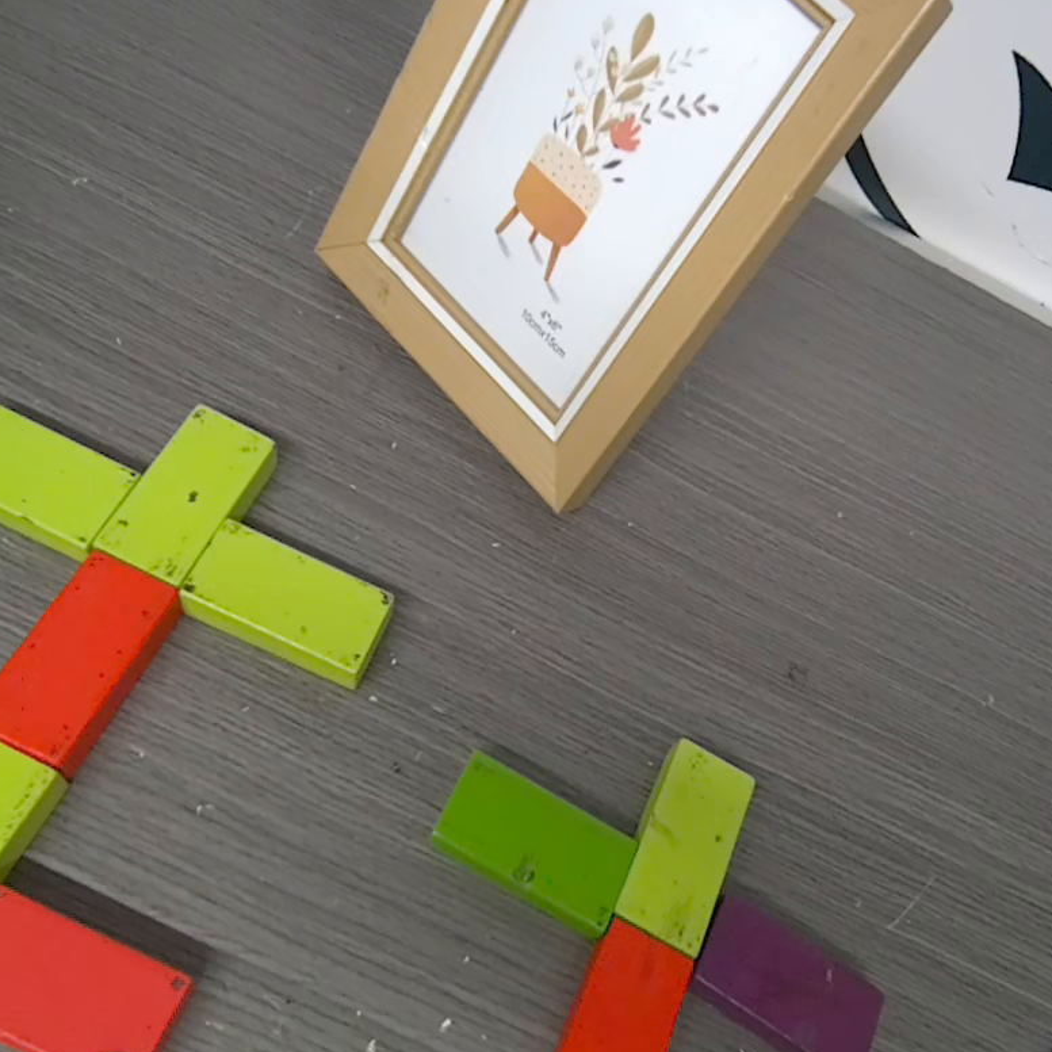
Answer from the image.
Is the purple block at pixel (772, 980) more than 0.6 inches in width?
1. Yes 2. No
1
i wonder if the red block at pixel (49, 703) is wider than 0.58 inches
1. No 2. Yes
2
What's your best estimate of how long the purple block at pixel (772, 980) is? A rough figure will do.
2 inches
